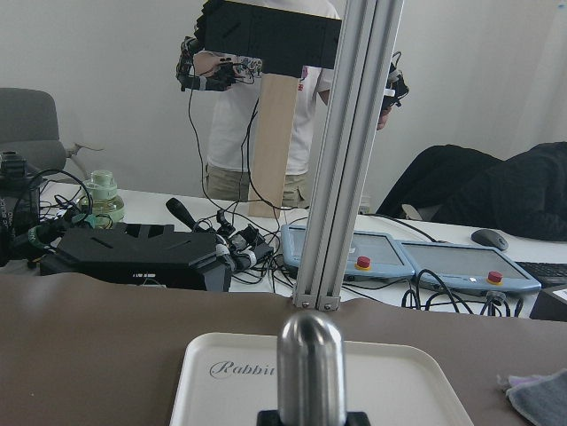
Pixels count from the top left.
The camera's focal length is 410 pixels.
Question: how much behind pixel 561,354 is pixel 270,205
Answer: 23.3 inches

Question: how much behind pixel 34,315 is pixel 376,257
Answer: 18.3 inches

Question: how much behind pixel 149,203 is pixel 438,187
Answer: 29.1 inches

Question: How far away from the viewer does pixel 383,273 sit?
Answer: 35.4 inches

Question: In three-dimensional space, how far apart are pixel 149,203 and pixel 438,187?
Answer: 52.4 inches

